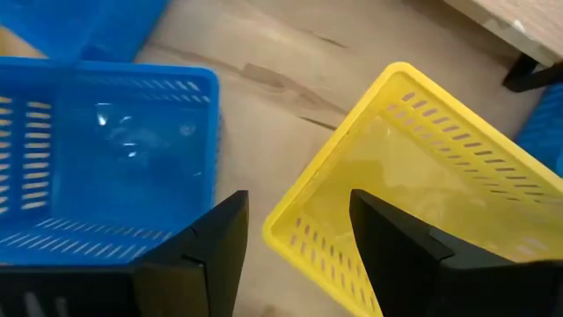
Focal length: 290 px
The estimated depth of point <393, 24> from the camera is 19.2 cm.
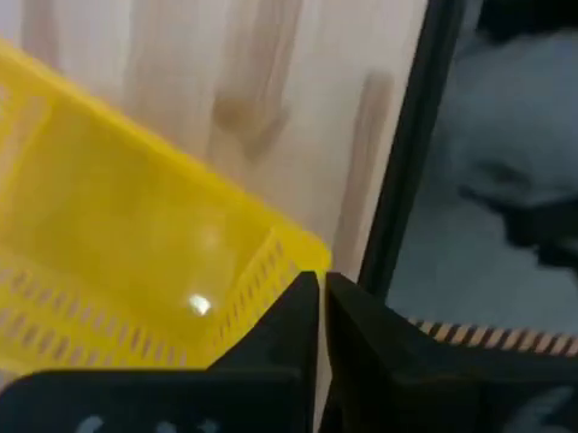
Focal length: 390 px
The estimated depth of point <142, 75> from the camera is 19.4 cm.
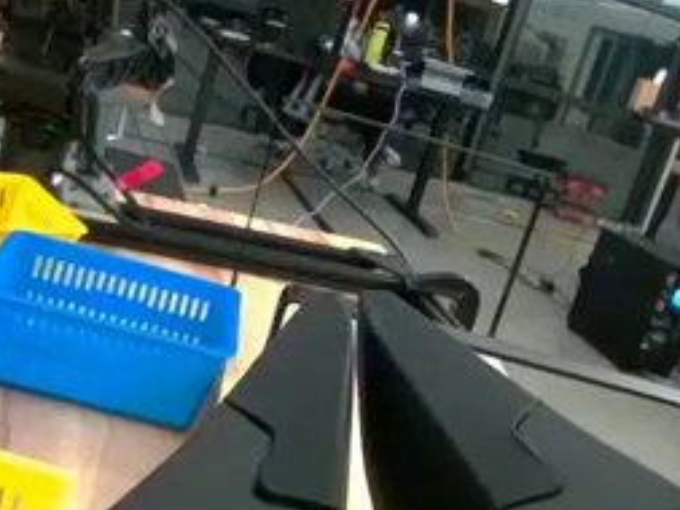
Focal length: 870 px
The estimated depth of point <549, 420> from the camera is 7.4 cm.
